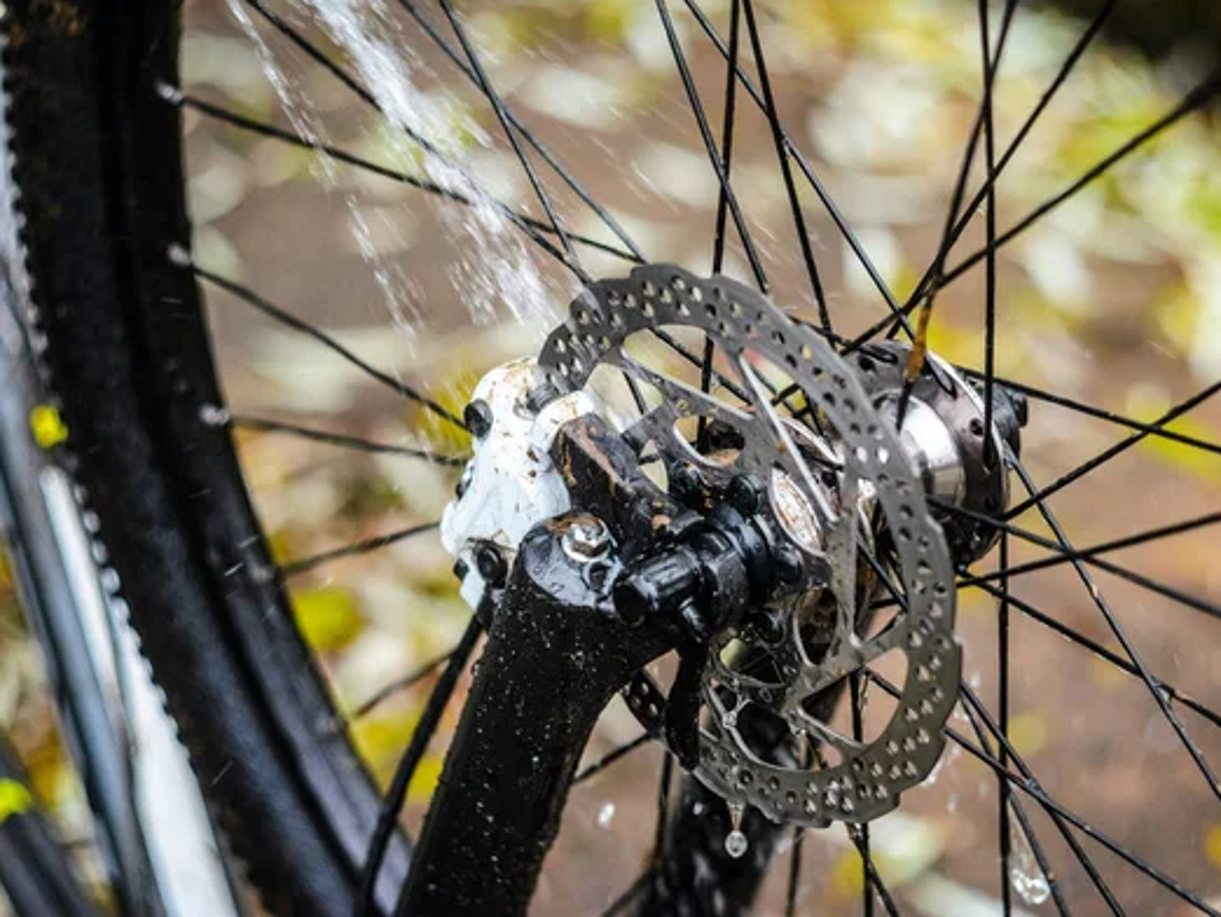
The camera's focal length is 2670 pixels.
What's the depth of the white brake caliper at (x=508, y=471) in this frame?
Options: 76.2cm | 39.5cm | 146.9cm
76.2cm
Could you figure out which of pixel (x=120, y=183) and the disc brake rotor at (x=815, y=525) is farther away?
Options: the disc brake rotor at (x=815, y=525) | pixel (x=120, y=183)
pixel (x=120, y=183)
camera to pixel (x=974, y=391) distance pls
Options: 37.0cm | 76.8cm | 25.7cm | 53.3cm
76.8cm
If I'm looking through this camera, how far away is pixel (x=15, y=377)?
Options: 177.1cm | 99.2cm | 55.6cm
99.2cm
